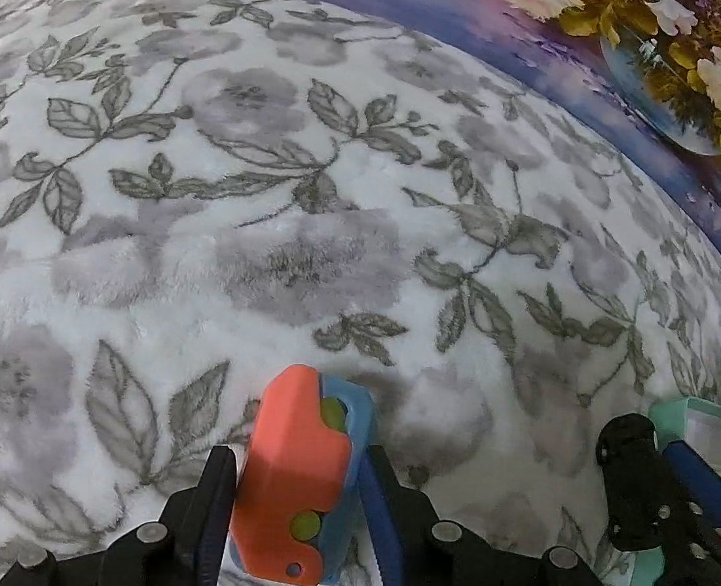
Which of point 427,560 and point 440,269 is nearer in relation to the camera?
point 427,560

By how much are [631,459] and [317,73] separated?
27.0cm

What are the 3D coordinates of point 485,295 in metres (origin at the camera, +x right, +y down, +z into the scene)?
(0.060, 0.000, 0.185)

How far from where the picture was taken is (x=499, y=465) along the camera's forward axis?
15.4cm

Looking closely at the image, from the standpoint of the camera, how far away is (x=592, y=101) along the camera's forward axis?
0.286 m

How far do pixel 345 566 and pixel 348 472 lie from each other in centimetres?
4.6

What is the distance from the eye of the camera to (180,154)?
0.172m

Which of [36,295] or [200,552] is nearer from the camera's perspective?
[200,552]

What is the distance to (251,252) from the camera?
0.147 meters

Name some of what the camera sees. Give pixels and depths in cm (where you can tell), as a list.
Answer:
- orange-and-blue toy (296, 481): 10.5 cm
- flowered blanket (165, 232)

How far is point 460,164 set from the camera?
217 mm

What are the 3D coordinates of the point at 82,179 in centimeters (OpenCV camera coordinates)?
(-12.7, -6.0, 15.3)

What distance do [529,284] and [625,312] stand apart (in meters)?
0.084

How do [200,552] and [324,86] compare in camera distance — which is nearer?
[200,552]

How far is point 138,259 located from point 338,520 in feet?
0.376

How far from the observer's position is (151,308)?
0.450 feet

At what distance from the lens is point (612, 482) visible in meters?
0.161

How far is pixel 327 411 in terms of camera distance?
0.396ft
